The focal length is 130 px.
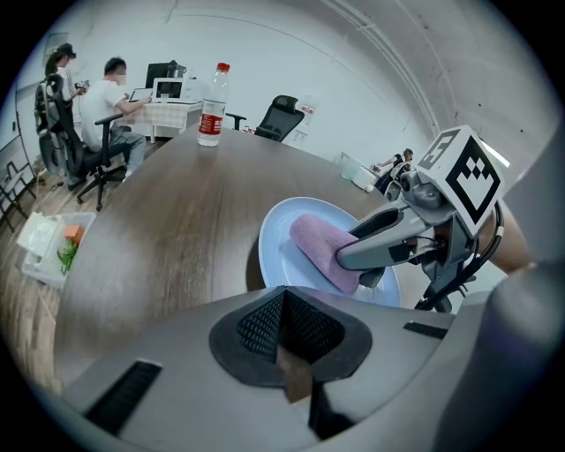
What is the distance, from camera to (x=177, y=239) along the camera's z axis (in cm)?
13.7

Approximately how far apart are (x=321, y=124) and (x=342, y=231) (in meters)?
2.823

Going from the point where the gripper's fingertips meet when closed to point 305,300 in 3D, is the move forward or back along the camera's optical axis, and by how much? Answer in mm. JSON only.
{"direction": "back", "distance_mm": 27}

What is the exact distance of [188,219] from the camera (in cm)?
16.2

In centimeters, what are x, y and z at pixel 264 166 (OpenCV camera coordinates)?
(-5.4, -16.2, 36.1)

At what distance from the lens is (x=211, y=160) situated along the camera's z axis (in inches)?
11.19

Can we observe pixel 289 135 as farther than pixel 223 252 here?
Yes

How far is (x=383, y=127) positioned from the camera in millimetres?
2235

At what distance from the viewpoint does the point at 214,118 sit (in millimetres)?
280

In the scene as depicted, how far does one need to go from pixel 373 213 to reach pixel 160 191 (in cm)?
33.5

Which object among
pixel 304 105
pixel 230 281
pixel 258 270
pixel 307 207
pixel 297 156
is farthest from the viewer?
pixel 304 105

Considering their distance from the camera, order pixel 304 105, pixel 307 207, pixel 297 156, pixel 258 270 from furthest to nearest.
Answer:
1. pixel 304 105
2. pixel 297 156
3. pixel 307 207
4. pixel 258 270

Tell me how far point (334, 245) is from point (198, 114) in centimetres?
214.8

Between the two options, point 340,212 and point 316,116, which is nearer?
point 340,212

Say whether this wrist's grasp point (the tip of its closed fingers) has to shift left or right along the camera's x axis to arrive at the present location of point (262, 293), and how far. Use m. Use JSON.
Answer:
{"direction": "left", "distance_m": 0.024}

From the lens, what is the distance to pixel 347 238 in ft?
0.504

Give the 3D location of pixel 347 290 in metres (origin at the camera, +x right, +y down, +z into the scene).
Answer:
(0.079, 0.083, 0.145)

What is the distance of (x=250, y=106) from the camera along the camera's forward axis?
181.4 cm

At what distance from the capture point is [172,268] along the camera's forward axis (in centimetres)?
11.5

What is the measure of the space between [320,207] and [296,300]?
8.18 inches

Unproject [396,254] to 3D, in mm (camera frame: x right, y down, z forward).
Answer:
(108, 30, 103)

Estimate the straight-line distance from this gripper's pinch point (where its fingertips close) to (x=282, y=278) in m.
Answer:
0.045

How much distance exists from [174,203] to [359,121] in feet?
11.061

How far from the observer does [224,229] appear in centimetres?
17.5

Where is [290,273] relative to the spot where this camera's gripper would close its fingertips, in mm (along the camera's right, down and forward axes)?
(0, 10, 52)

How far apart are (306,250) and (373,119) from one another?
3589 millimetres

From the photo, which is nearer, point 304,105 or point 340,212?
point 340,212
